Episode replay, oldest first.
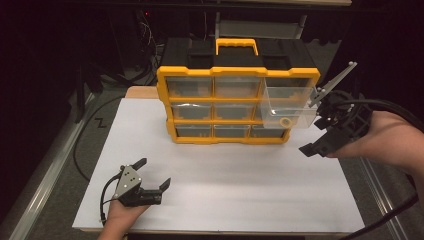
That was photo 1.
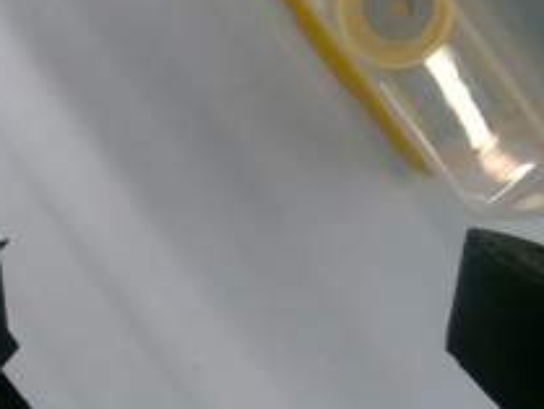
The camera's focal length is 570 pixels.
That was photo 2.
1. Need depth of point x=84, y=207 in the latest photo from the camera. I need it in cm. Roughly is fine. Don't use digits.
thirty-four centimetres
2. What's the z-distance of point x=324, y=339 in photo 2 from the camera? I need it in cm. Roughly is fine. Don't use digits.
thirty-seven centimetres
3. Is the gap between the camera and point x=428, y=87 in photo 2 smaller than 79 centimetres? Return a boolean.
true
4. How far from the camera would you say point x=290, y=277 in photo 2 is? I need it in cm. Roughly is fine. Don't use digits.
thirty-seven centimetres
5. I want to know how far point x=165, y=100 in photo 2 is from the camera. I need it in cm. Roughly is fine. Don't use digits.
thirty-six centimetres
